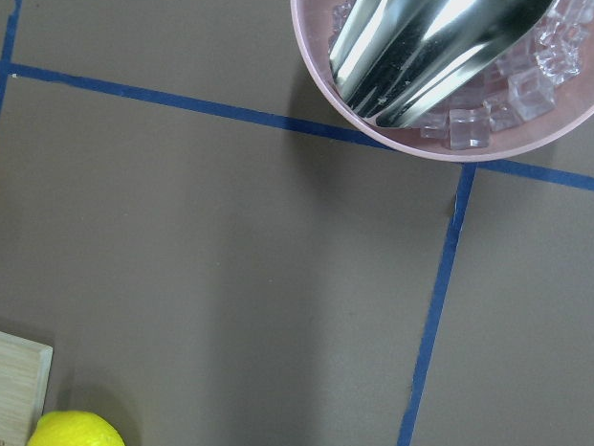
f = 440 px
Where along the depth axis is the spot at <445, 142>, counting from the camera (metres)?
0.302 metres
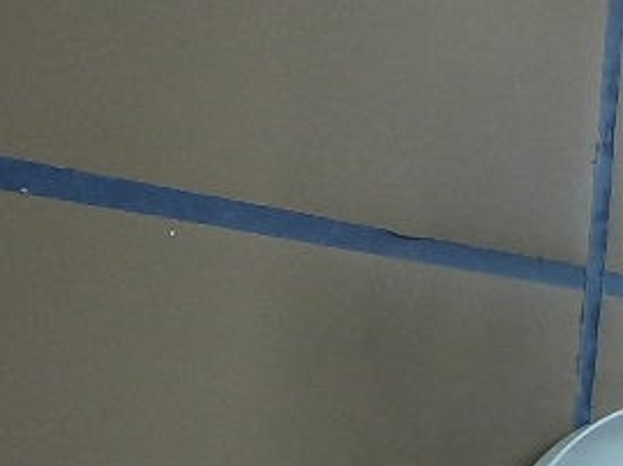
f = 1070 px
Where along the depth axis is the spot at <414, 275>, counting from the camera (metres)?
0.400 metres
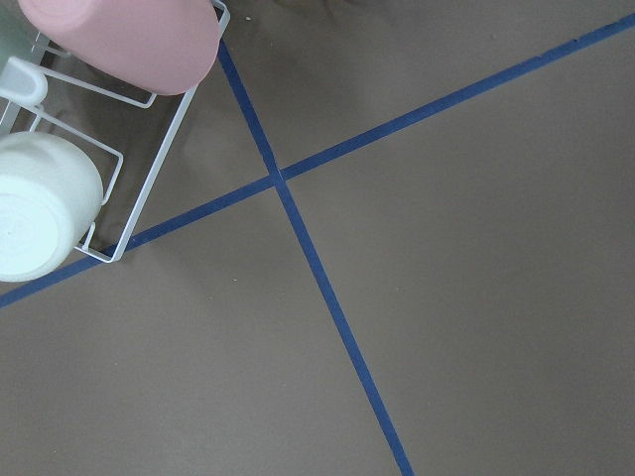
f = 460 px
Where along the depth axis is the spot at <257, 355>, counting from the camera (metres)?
0.389 metres
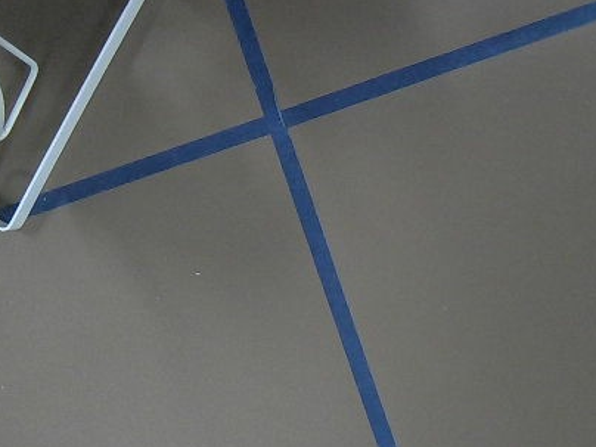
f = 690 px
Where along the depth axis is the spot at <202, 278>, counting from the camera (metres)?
0.373 metres
